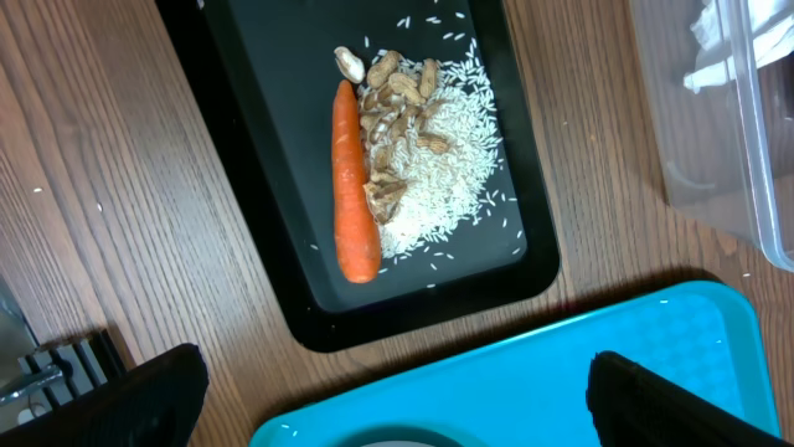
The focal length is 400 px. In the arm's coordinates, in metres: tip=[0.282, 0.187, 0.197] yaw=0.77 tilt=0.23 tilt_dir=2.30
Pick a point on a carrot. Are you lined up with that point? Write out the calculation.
Carrot: at (356, 236)
Going straight down, the gripper lands at: (395, 215)
Gap right in the image ≈ -0.026 m
Gap up in the image ≈ -0.014 m
Image right, in the arm's axes = (cos(yaw), sin(yaw)) = (cos(0.77), sin(0.77)) = (0.718, 0.696)
Image up, in the arm's axes = (-sin(yaw), cos(yaw)) = (-0.696, 0.718)
Move = gap right × image right + gap up × image up = -0.026 × (0.718, 0.696) + (-0.014) × (-0.696, 0.718) = (-0.009, -0.028) m
Goal = tip + move = (0.282, 0.187) + (-0.009, -0.028) = (0.273, 0.159) m
Length of the move = √((-0.009)² + (-0.028)²) = 0.029 m
Lined up (within 0.02 m)? 0.029 ≥ 0.02, so no
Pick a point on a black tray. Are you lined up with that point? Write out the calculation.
Black tray: at (254, 45)
Going straight down, the gripper lands at: (395, 215)
Gap right in the image ≈ -0.094 m
Gap up in the image ≈ 0.110 m
Image right, in the arm's axes = (cos(yaw), sin(yaw)) = (cos(0.77), sin(0.77)) = (0.718, 0.696)
Image up, in the arm's axes = (-sin(yaw), cos(yaw)) = (-0.696, 0.718)
Move = gap right × image right + gap up × image up = -0.094 × (0.718, 0.696) + 0.110 × (-0.696, 0.718) = (-0.144, 0.014) m
Goal = tip + move = (0.282, 0.187) + (-0.144, 0.014) = (0.138, 0.201) m
Length of the move = √((-0.144)² + 0.014²) = 0.145 m
Lined up (within 0.02 m)? 0.145 ≥ 0.02, so no
